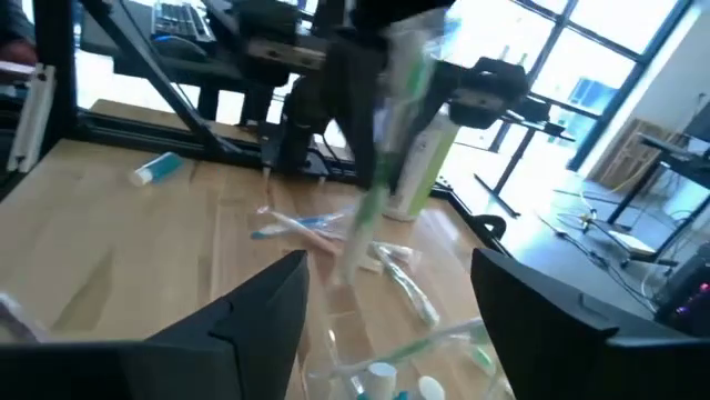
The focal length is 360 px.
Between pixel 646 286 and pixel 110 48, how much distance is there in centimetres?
364.6

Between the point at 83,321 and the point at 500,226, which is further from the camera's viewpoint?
the point at 500,226

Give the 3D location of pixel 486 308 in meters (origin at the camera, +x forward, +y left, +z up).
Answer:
(0.095, -0.033, -0.029)

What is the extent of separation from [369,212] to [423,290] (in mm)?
353

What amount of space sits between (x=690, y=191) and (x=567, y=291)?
4.716 meters

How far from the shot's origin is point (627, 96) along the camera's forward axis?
4170 millimetres

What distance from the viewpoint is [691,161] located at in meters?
2.830

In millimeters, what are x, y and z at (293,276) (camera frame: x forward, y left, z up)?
(86, 17, -18)

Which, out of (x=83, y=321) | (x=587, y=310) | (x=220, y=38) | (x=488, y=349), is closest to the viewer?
(x=587, y=310)

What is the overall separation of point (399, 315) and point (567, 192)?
444.3cm

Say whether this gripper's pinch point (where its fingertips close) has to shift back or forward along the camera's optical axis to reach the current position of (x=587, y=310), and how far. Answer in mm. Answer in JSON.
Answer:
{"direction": "back", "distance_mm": 42}

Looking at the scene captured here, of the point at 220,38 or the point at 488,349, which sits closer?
the point at 488,349

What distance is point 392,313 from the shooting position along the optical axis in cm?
46.4

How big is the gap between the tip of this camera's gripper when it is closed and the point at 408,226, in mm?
573

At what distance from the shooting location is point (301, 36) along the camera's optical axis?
220 millimetres

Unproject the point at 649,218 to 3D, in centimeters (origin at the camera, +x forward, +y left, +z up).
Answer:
(375.5, -303.1, -20.0)

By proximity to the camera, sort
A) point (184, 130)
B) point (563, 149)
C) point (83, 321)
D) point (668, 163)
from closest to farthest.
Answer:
point (83, 321) → point (184, 130) → point (668, 163) → point (563, 149)

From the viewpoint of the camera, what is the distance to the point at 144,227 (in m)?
0.447

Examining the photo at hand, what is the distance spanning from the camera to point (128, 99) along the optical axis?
704 mm

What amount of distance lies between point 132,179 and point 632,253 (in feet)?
11.850

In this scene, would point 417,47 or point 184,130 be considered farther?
point 184,130

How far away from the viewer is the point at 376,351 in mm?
404

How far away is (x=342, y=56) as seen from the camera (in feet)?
0.651

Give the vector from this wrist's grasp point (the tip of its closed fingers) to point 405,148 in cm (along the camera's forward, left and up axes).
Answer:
(9.1, -1.3, 4.7)

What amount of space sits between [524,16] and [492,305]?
442.5 centimetres

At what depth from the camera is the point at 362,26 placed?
214 millimetres

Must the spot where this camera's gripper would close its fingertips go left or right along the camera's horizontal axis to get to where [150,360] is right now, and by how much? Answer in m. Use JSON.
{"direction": "left", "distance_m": 0.033}
